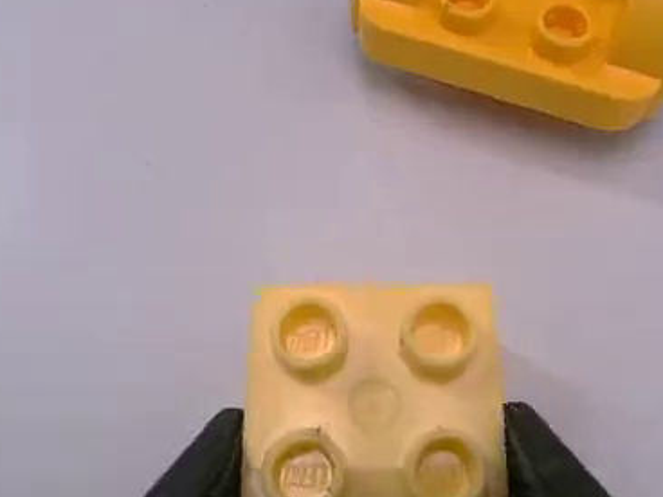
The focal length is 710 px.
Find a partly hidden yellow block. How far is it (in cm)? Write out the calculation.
Position in the image: (373, 494)
Edges: (245, 448), (503, 448)
Size in pixels = 503 - 245 = 258 px
True size: about 3.1 cm
Depth = focal length * true size / size in pixels = 710 * 3.1 / 258 = 8.5 cm
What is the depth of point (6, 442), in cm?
10.3
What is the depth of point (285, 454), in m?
0.082
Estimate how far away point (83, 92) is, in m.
0.133
